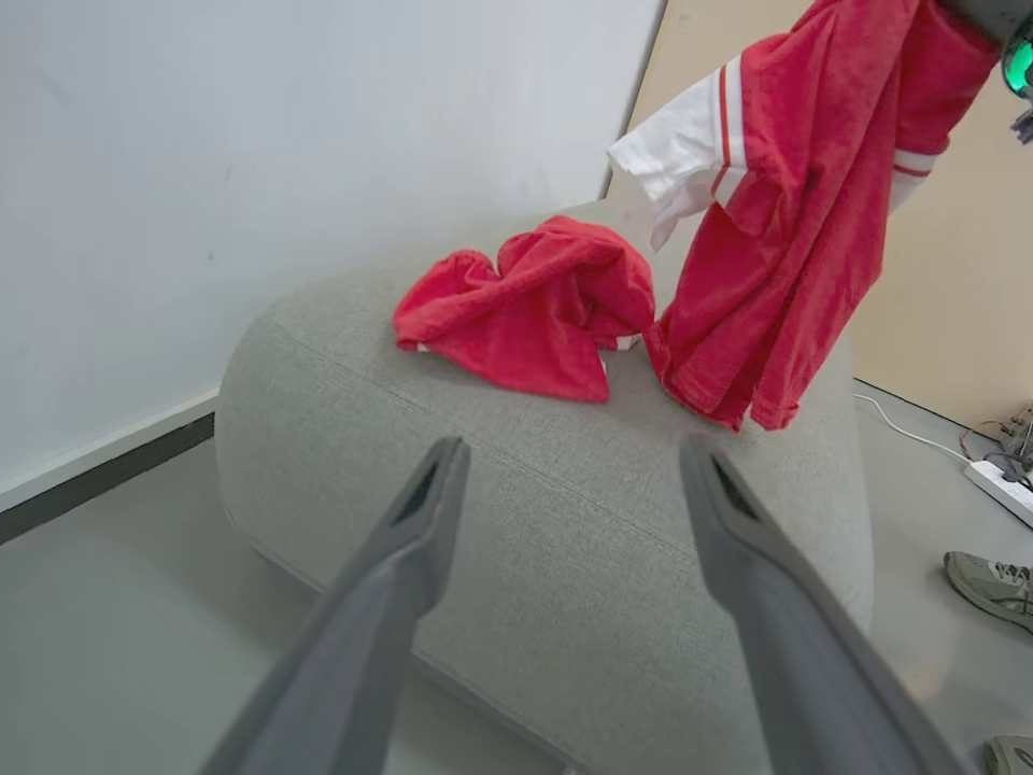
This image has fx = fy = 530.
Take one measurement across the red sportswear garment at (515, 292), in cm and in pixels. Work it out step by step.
Actual size ≈ 17.9 cm
Opposite edges: (437, 263), (635, 337)
Size in the image = √((635 - 437)² + (337 - 263)²) = 211 px
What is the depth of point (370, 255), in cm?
83.4
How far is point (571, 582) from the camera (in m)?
0.35
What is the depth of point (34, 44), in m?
0.37
